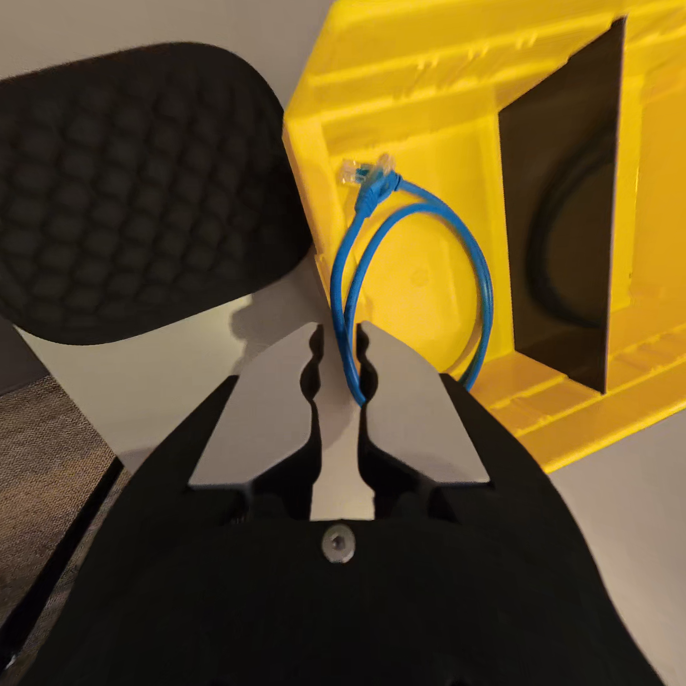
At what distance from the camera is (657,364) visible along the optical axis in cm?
20.1

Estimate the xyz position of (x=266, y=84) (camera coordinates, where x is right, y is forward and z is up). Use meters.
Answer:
(-0.042, 0.157, 0.141)

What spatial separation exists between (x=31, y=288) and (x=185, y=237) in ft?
0.267

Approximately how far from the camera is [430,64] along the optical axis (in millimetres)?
116

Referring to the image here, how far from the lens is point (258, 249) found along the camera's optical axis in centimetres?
17.2

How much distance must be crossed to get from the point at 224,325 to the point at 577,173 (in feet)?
0.759

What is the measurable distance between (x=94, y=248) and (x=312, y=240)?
0.118 m

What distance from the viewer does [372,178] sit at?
0.147 metres

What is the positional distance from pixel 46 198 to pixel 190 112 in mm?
83

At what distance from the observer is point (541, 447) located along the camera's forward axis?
0.564 ft

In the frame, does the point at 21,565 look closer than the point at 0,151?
No

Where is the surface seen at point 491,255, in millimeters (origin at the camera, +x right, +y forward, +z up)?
(117, 227, 69)

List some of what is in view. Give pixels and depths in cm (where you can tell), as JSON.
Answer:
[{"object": "looped blue ethernet cord", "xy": [482, 281]}, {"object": "yellow bin", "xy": [409, 93], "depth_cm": 13.5}, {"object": "black divider", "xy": [564, 222], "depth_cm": 17.8}]

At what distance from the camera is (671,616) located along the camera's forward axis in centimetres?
58.2

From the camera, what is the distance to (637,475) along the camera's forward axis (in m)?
0.410

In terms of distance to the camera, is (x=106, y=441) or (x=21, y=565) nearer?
(x=106, y=441)

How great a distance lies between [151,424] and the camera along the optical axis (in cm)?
20.2

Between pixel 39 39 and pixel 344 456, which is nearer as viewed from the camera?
pixel 39 39
